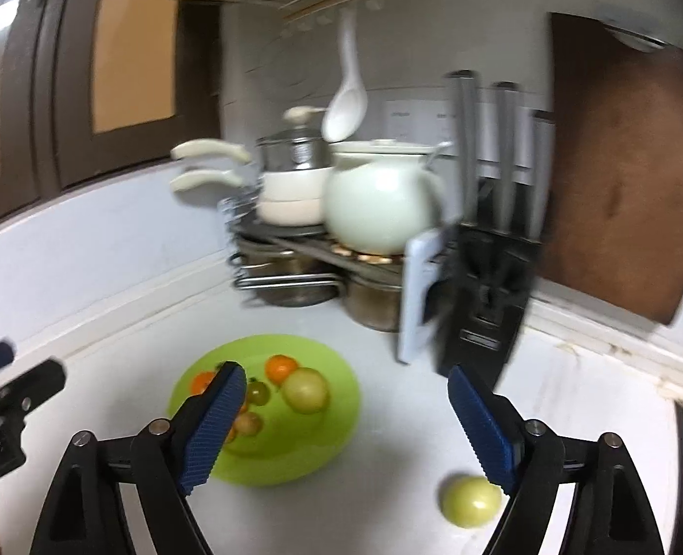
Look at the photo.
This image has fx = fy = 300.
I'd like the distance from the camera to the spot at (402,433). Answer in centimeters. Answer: 28.1 cm.
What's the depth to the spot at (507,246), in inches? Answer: 9.0 in.
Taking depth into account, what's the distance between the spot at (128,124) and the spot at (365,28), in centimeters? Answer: 46.7 cm.
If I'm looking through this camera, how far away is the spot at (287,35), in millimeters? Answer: 422 mm.
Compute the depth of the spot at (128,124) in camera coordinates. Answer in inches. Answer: 16.2 in.
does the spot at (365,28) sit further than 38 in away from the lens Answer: No.
